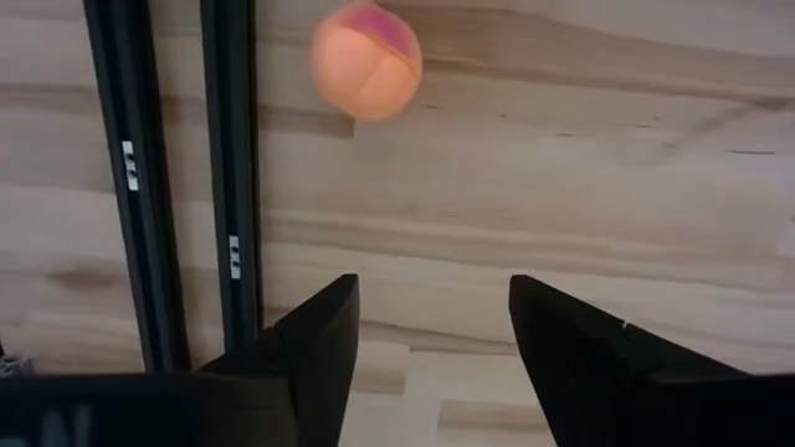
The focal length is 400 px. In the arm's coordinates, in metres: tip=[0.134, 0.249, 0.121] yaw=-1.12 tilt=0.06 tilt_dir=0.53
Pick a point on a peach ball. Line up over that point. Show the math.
Peach ball: pixel (367, 61)
Where the gripper would land: (419, 192)
Error right in the image: about -0.025 m
Error up in the image: about 0.069 m
Image right, in the arm's axes = (cos(yaw), sin(yaw)) = (cos(-1.12), sin(-1.12)) = (0.436, -0.900)
Image up, in the arm's axes = (-sin(yaw), cos(yaw)) = (0.900, 0.436)
Move = error right * image right + error up * image up = -0.025 * (0.436, -0.900) + 0.069 * (0.900, 0.436) = (0.051, 0.053) m
Target = tip + move = (0.134, 0.249) + (0.051, 0.053) = (0.185, 0.302) m
Distance to move = sqrt(0.051^2 + 0.053^2) = 0.074 m
Lined up already (within 0.02 m)? 0.074 >= 0.02, so no
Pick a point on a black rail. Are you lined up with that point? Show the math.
Black rail: pixel (131, 186)
Where the gripper would land: (419, 192)
Error right in the image: about -0.166 m
Error up in the image: about 0.007 m
Image right, in the arm's axes = (cos(yaw), sin(yaw)) = (cos(-1.12), sin(-1.12)) = (0.436, -0.900)
Image up, in the arm's axes = (-sin(yaw), cos(yaw)) = (0.900, 0.436)
Move = error right * image right + error up * image up = -0.166 * (0.436, -0.900) + 0.007 * (0.900, 0.436) = (-0.066, 0.152) m
Target = tip + move = (0.134, 0.249) + (-0.066, 0.152) = (0.068, 0.401) m
Distance to move = sqrt((-0.066)^2 + 0.152^2) = 0.166 m
Lined up (within 0.02 m)? 0.166 >= 0.02, so no
